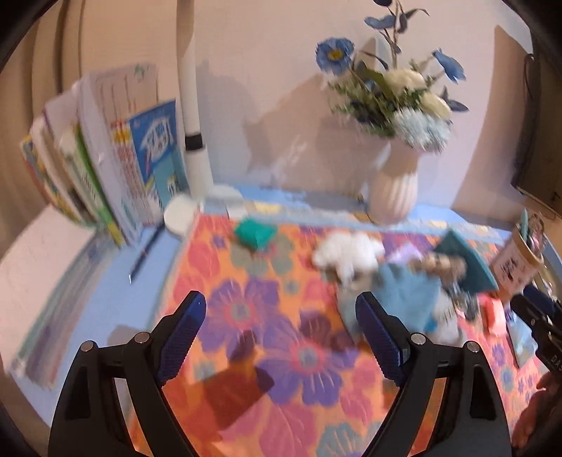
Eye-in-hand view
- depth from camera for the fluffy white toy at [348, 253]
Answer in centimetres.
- 26.9 cm
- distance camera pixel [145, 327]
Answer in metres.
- 0.221 m
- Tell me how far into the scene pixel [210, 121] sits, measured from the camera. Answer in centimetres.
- 36.9 cm
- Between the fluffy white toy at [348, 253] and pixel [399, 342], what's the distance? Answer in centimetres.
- 20.9 cm
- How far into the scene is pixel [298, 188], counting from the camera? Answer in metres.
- 0.464 m
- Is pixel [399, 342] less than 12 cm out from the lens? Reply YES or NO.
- YES
